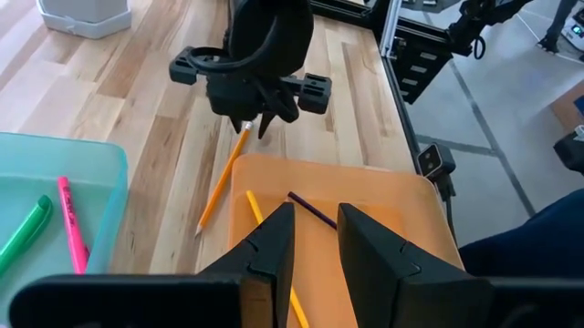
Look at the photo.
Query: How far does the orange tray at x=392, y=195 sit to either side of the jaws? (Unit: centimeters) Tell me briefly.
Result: Close to 12.3 cm right.
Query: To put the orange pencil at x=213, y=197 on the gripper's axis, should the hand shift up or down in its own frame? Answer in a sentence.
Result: In the gripper frame, the vertical direction toward the orange pencil at x=213, y=197 is down.
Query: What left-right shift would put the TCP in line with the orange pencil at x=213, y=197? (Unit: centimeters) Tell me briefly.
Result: About 10.6 cm left, I think.
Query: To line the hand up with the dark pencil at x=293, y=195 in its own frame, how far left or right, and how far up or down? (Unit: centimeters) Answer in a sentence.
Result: The sideways and vertical offset from the gripper's axis to the dark pencil at x=293, y=195 is 1.2 cm left and 10.8 cm down.
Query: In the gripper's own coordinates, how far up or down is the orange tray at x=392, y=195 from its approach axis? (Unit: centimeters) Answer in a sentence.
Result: The gripper's vertical error to the orange tray at x=392, y=195, expressed in its own frame, is 11.9 cm down.
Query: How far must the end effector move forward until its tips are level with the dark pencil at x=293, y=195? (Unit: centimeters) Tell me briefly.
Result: 24.5 cm ahead.
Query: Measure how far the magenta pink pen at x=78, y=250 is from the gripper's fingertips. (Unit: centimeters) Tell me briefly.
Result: Around 27.8 cm to the magenta pink pen at x=78, y=250.
